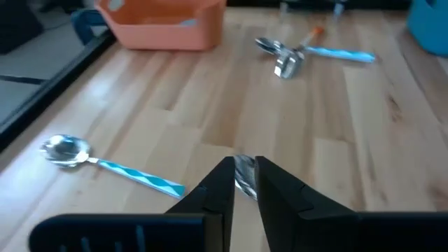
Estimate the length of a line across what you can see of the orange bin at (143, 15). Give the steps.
Real span ≈ 18.5 cm
Edges: (108, 25), (222, 25)
Span in pixels = 222 − 108 = 114 px
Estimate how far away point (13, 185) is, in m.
0.243
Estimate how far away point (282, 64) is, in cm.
33.6
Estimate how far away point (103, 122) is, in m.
0.296
